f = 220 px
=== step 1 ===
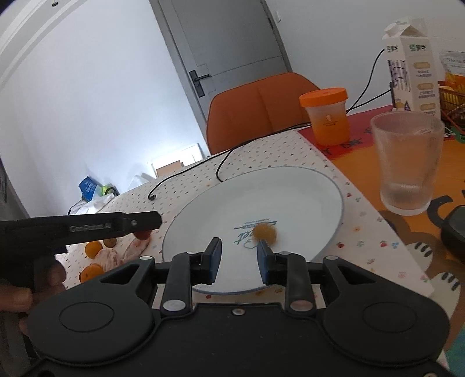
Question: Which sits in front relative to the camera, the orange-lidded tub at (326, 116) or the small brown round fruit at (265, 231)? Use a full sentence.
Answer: In this photo, of the orange-lidded tub at (326, 116) and the small brown round fruit at (265, 231), the one closer to the camera is the small brown round fruit.

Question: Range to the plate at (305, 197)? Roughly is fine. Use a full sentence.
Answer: The estimated depth of the plate at (305, 197) from the camera is 26 centimeters.

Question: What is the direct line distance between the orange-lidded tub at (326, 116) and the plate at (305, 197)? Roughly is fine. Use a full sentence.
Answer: As the crow flies, the orange-lidded tub at (326, 116) to the plate at (305, 197) is 21 centimeters.

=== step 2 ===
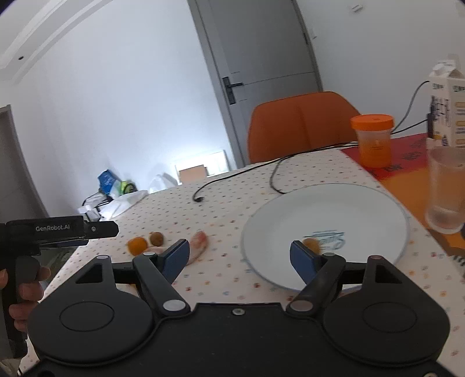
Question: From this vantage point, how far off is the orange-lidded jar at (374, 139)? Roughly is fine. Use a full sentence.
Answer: The camera sees the orange-lidded jar at (374, 139) at a depth of 39 centimeters.

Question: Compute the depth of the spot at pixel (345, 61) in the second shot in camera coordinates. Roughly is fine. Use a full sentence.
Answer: The distance from the camera to the spot at pixel (345, 61) in the second shot is 108 centimeters.

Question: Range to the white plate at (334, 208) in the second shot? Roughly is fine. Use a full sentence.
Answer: From where the picture was taken, the white plate at (334, 208) in the second shot is about 31 centimeters away.

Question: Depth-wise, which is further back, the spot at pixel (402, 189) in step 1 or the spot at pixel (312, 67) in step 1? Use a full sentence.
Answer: Given the spot at pixel (402, 189) in step 1 and the spot at pixel (312, 67) in step 1, the farther one from the lens is the spot at pixel (312, 67) in step 1.

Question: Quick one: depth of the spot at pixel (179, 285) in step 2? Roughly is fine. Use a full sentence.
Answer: In camera coordinates, the spot at pixel (179, 285) in step 2 has a depth of 27 centimeters.

